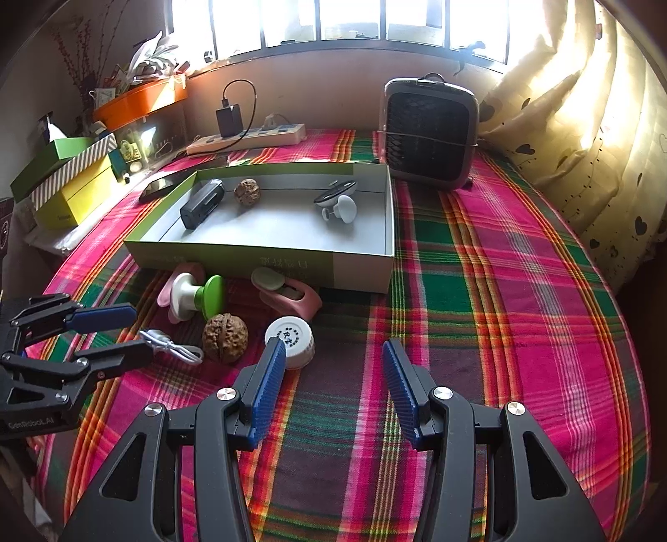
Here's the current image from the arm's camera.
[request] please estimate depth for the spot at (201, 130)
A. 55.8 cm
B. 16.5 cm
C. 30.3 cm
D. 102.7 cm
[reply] A.
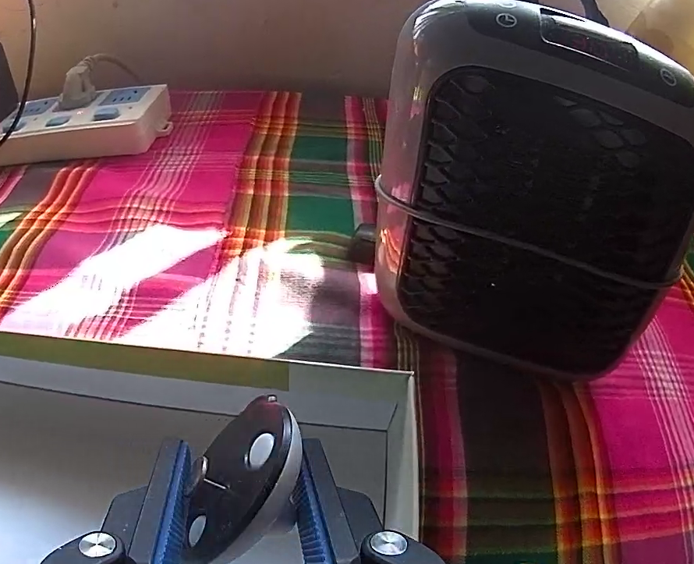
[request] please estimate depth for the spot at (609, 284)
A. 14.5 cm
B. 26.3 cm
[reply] A.
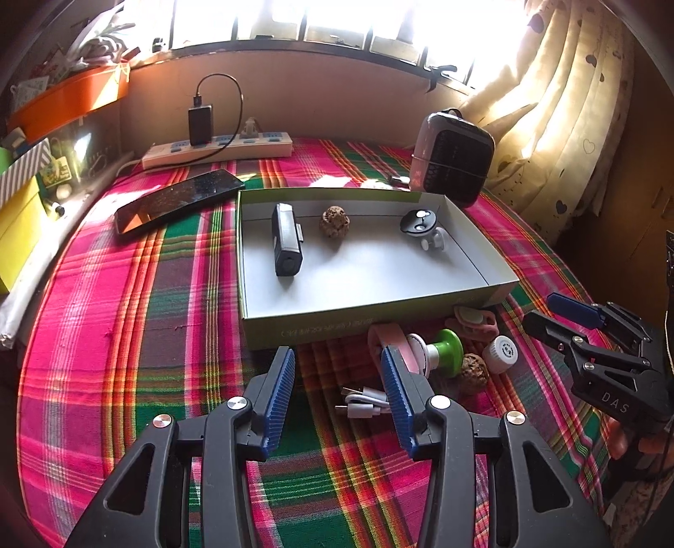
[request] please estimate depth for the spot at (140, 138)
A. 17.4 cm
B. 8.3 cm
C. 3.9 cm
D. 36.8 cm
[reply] D.
